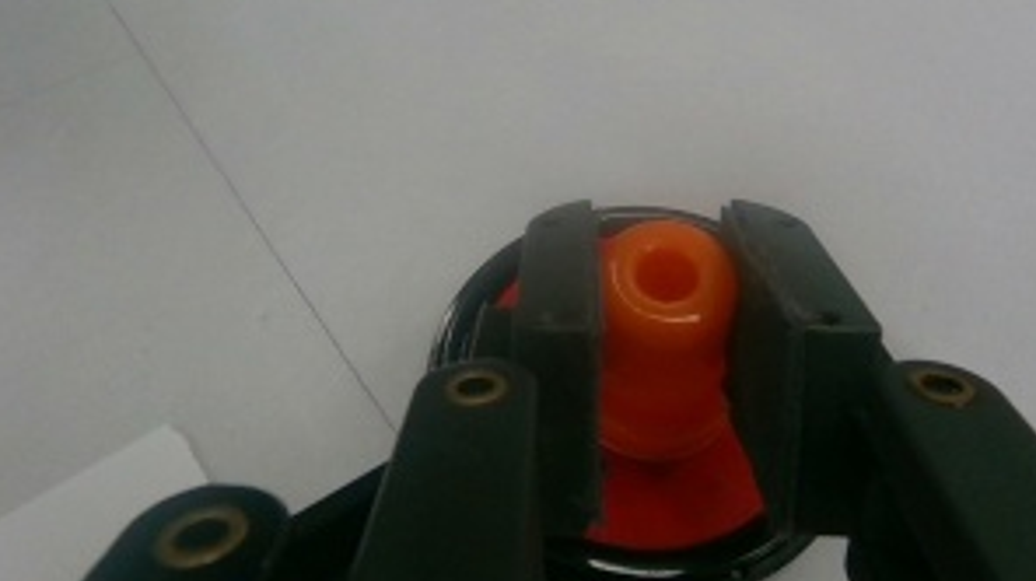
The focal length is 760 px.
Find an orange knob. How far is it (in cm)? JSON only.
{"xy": [670, 271], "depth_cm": 9.8}
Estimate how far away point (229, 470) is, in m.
0.121
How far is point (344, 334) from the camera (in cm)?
13.7
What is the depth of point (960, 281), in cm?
14.5
